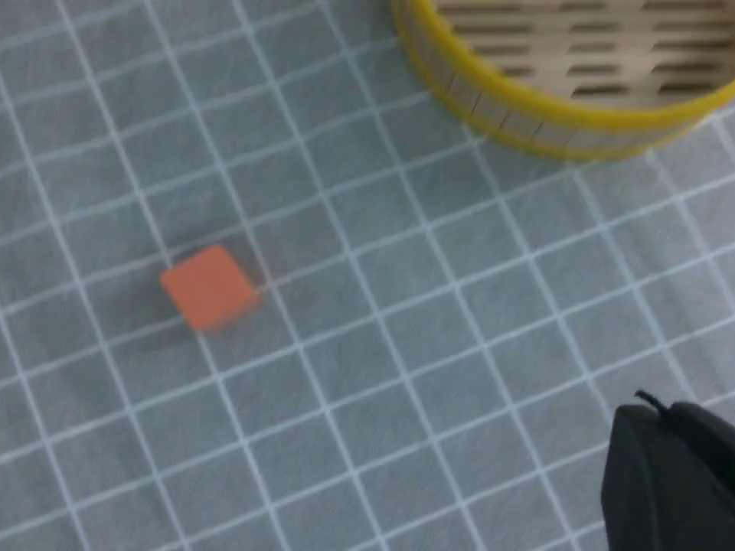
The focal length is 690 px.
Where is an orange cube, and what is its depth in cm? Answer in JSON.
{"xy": [206, 284], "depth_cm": 35.5}
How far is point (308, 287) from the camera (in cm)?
39.3
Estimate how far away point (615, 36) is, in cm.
41.4
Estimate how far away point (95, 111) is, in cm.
40.3
